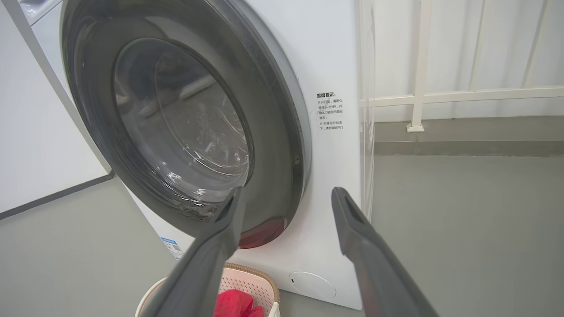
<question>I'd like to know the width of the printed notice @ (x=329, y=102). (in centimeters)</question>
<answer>3.0 centimeters</answer>
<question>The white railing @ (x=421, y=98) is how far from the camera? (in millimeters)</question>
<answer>Looks like 882 millimeters.</answer>
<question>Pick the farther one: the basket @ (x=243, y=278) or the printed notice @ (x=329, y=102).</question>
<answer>the basket</answer>
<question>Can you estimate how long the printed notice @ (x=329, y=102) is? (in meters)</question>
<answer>Maybe 0.045 meters.</answer>
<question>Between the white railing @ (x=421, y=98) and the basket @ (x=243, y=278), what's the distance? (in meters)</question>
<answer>0.934 meters</answer>
